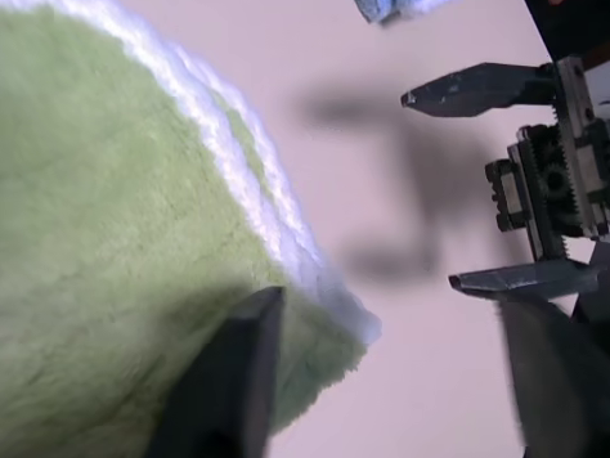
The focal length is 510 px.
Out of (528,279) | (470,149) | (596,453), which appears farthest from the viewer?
(470,149)

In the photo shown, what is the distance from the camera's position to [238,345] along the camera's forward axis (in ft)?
0.351

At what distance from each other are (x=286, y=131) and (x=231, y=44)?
46mm

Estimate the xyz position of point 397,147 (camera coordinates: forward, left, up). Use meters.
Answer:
(0.302, -0.055, 0.048)

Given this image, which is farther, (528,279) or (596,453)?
(528,279)

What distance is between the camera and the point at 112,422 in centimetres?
13.4

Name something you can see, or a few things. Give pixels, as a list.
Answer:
- towel (73, 266)

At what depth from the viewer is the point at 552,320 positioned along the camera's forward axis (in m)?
0.105

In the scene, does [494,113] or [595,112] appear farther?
[494,113]

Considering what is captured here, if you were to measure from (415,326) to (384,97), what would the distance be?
13.9cm

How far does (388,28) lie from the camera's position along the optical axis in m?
0.335

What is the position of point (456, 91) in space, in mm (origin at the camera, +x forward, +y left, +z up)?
(201, -61, 55)

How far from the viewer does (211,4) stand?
23.6cm

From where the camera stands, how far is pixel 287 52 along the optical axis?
261 millimetres

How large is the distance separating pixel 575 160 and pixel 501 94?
0.043m

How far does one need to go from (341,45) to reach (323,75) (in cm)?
3.2

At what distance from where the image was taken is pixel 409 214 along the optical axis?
292mm

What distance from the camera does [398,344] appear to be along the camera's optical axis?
9.91 inches
